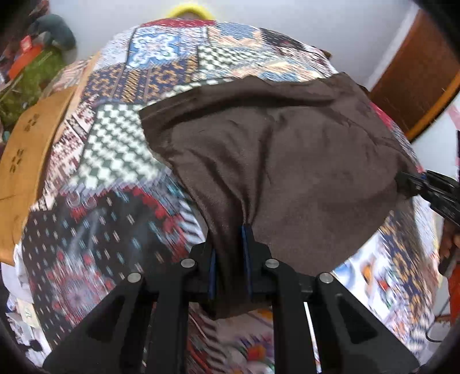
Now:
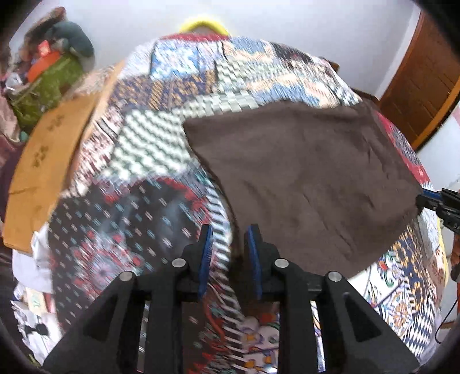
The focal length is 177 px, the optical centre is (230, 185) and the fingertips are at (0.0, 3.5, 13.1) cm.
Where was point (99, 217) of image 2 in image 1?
[67, 236]
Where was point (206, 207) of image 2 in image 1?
[180, 227]
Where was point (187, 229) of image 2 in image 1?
[159, 253]
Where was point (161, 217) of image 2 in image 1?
[130, 237]
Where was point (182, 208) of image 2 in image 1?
[152, 227]
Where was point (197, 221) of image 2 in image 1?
[170, 245]
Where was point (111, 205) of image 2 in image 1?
[77, 221]
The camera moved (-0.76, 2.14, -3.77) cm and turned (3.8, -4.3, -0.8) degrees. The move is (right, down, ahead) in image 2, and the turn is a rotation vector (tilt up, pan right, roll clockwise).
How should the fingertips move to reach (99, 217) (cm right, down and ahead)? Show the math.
Same point in image 1: (67, 236)
Lens distortion: too large to triangulate
Depth by eye ≈ 16.9 cm
Right of the camera ≈ -16.0 cm
Down from the camera ≈ 3.9 cm
Offset = (right, down, depth) - fingertips = (-16.0, 3.9, 16.9) - (0.0, 3.5, 13.1) = (-16.0, 0.4, 3.8) cm
Between the fingers? no
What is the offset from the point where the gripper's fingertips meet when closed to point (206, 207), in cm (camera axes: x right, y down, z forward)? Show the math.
Same point in image 1: (180, 227)
Lens distortion: small
Corrected for the turn = (180, 227) rotated by (-3.8, 4.3, 0.8) degrees = (193, 238)
Shift in y = 238 - 207 = 31 px
Pixels from centre = 238 - 185 = 53 px
Depth = (focal length · move down - pixels from centre · move ahead) / shift = (177 · 2.14 - 53 · (-3.77)) / 31 = (378.78 - (-199.81)) / 31 = 578.59 / 31 = 18.7 cm
Right of the camera = (x - centre x) · depth / focal length = (206 - 230) · 18.7 / 177 = -2.5 cm
Down from the camera = (y - centre y) · depth / focal length = (207 - 185) · 18.7 / 177 = 2.3 cm
Offset = (right, down, depth) - fingertips = (-2.5, 2.3, 18.7) - (0.0, 3.5, 13.1) = (-2.5, -1.2, 5.6) cm
Between the fingers? no
